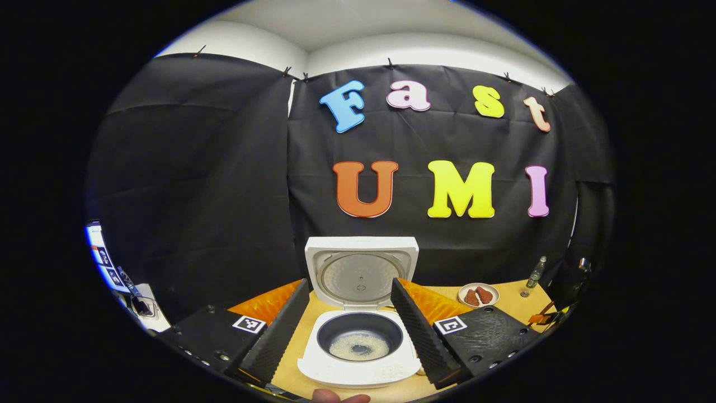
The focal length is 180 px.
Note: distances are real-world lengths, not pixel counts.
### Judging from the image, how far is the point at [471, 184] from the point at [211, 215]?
approximately 112.0 cm

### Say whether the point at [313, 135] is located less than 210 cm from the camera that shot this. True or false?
true

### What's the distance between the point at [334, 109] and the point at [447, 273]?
approximately 110.2 cm

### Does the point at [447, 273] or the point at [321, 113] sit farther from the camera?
the point at [321, 113]

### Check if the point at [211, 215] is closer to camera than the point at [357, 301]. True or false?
false

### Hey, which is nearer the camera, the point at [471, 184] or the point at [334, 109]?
the point at [471, 184]

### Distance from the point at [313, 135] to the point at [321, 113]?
approximately 15.7 cm

